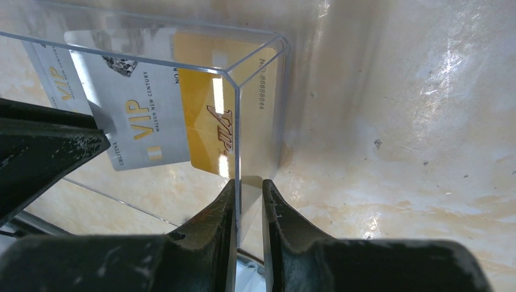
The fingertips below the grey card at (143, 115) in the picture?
Yes.
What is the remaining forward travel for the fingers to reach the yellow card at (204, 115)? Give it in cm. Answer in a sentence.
In the gripper's forward direction, the gap from the tips to the yellow card at (204, 115) measures 3.0 centimeters.
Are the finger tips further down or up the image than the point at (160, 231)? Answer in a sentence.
In the image, the finger tips appear further up.
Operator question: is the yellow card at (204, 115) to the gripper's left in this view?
Yes.
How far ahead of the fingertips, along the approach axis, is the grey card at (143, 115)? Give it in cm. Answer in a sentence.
The along-axis distance from the fingertips to the grey card at (143, 115) works out to 3.3 centimeters.
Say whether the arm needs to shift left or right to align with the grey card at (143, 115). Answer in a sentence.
Horizontally, the grey card at (143, 115) is offset from the gripper to the left.
